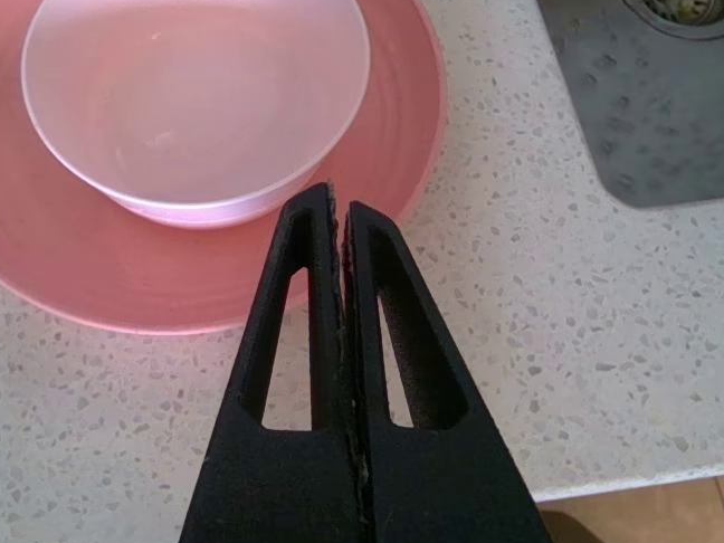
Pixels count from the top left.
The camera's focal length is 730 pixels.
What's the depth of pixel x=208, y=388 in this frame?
0.251m
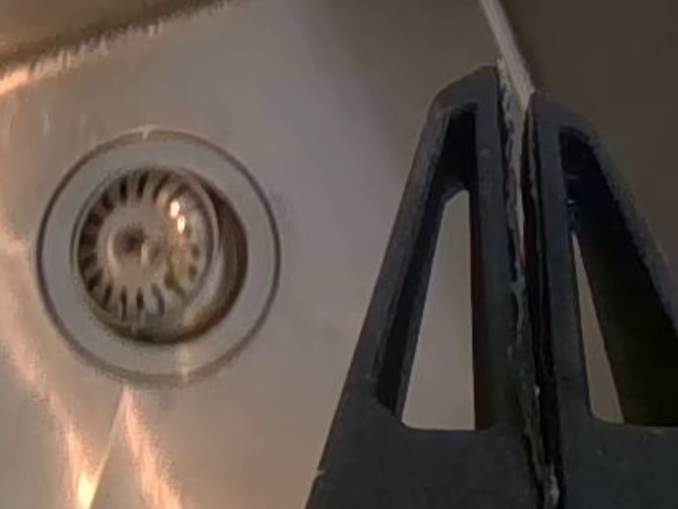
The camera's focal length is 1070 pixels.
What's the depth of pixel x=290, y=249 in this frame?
0.553m
